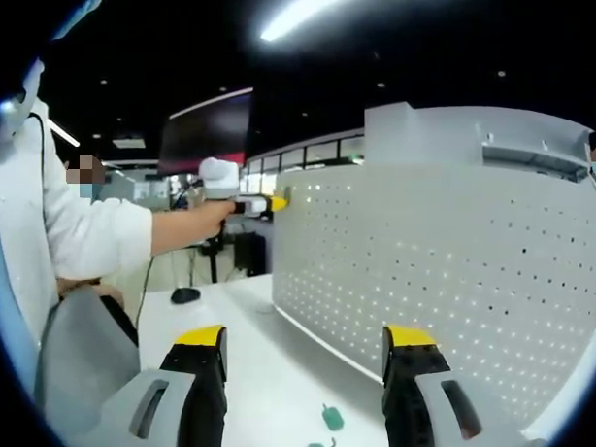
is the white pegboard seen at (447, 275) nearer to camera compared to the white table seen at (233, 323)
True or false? True
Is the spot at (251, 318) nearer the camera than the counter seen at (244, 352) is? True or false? False
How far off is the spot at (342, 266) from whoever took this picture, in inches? 13.9 in
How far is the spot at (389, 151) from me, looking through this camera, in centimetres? 249.6 cm
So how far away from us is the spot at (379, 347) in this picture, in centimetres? 28.2 cm
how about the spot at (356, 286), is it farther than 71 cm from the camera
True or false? False
